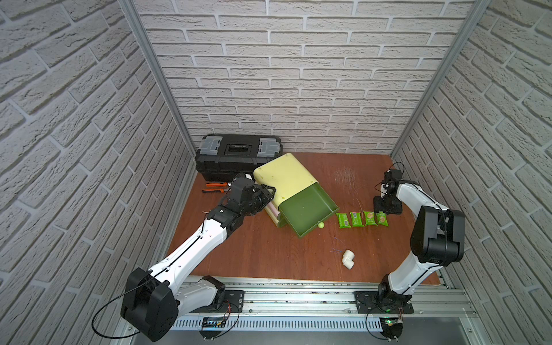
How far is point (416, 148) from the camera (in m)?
1.068
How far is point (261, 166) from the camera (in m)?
0.868
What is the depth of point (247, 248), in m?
0.883
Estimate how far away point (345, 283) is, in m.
0.819
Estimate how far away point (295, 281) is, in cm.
81.7
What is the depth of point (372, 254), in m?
0.873
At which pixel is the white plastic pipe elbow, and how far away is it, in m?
(348, 256), 0.836 m
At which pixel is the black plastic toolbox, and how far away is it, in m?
(218, 157), 0.972 m
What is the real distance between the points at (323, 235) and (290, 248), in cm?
16.0
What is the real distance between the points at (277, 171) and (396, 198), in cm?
44.3
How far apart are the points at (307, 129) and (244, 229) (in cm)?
61.9
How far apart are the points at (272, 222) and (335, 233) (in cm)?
28.8
